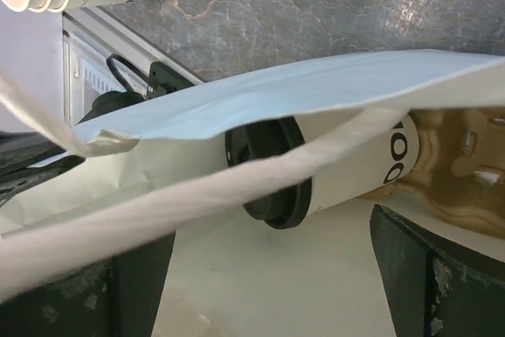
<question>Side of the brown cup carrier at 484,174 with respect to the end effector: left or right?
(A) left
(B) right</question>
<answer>B</answer>
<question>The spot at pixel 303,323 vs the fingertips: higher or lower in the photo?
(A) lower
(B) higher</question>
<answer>A</answer>
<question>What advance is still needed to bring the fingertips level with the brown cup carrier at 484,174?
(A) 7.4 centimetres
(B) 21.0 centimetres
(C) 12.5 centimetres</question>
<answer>A</answer>
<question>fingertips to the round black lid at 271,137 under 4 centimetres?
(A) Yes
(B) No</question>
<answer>B</answer>
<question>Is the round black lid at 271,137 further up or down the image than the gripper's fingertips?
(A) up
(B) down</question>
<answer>A</answer>
